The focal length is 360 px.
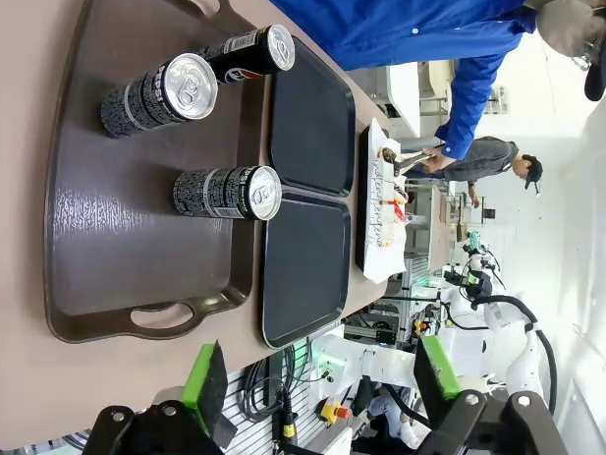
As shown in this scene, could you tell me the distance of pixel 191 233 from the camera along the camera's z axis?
16.07 inches

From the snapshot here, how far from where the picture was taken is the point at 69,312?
0.273 metres

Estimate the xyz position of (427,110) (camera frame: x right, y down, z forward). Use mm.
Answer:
(1294, -1219, 3423)

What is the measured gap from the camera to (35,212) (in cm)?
24.2

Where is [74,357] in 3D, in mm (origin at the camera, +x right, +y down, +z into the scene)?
(-218, 122, 274)

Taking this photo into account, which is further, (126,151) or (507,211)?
(507,211)

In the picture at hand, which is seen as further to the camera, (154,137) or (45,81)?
(154,137)

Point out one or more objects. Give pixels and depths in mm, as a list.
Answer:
- dark slab (363, 228): 915 mm

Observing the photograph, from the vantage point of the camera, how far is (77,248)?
280 mm

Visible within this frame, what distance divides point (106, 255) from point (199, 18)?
0.306 metres

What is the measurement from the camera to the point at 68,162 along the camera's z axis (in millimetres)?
267

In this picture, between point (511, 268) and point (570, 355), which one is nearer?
point (570, 355)

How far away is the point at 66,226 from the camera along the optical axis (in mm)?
270

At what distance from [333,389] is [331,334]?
18.2 cm

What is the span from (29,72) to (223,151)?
0.267m

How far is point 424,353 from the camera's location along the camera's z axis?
119mm

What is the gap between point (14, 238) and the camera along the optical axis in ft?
0.738

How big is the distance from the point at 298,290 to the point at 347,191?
27.7cm
